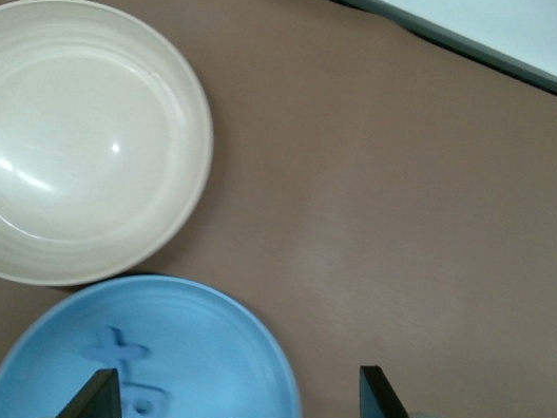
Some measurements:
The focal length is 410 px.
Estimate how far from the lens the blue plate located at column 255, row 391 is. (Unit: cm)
Depth: 28.6 centimeters.
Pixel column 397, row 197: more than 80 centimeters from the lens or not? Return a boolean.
False
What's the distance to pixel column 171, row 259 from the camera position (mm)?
Estimated at 297 millimeters.
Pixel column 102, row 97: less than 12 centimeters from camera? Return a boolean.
False
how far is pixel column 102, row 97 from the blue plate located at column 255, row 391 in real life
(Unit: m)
I'd say 0.243 meters.
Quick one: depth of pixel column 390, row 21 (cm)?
I'd say 36.3 centimeters.
